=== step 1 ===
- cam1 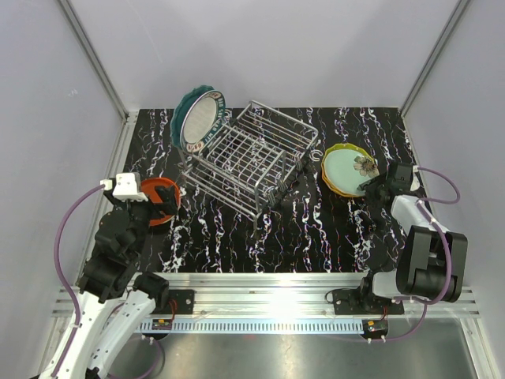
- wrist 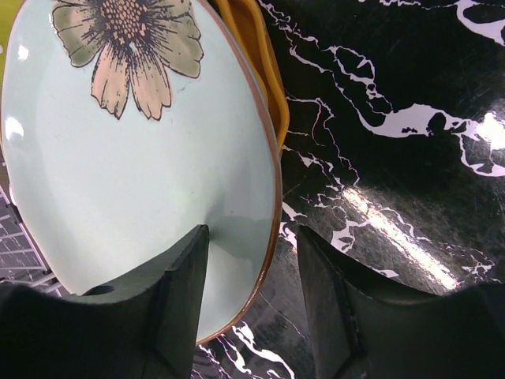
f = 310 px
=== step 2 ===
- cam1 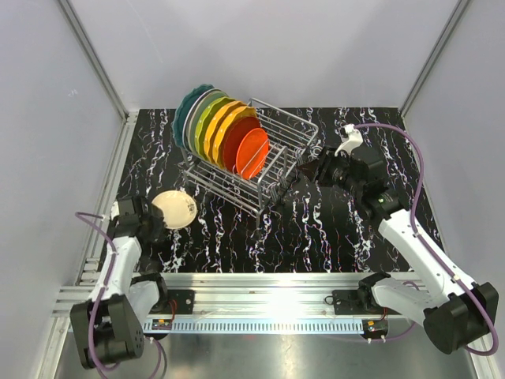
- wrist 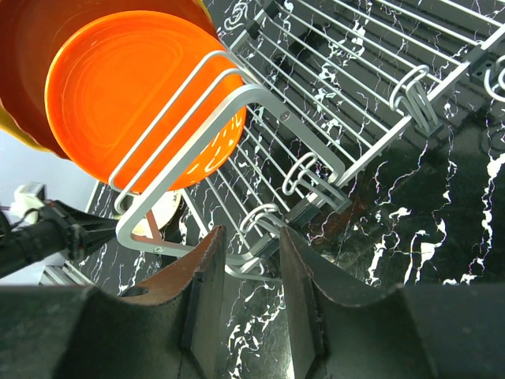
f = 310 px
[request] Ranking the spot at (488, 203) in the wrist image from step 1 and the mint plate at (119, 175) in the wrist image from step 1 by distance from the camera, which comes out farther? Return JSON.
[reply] {"result": "mint plate at (119, 175) in the wrist image from step 1"}
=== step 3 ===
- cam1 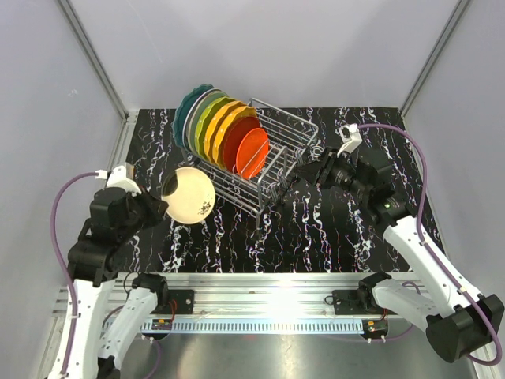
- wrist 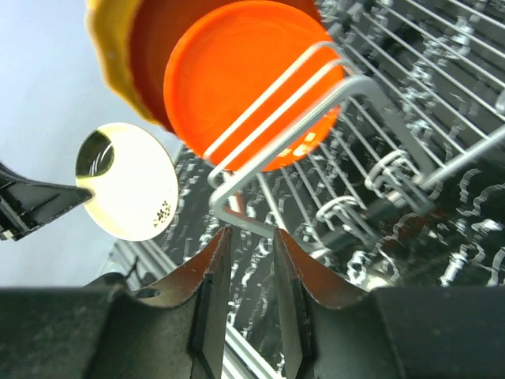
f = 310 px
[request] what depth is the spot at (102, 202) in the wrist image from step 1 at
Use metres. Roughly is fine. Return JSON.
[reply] {"result_m": 0.19}
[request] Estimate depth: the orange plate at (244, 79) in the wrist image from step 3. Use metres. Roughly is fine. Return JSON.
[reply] {"result_m": 0.25}
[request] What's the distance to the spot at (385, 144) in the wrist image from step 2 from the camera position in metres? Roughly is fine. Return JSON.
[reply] {"result_m": 0.31}
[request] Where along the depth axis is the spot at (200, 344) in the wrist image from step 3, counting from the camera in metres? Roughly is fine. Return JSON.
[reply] {"result_m": 0.07}
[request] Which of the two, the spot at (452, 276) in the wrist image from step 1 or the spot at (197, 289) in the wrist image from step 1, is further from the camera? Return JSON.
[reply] {"result": "spot at (452, 276) in the wrist image from step 1"}
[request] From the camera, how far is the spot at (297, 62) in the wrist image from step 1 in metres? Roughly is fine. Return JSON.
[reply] {"result_m": 0.16}
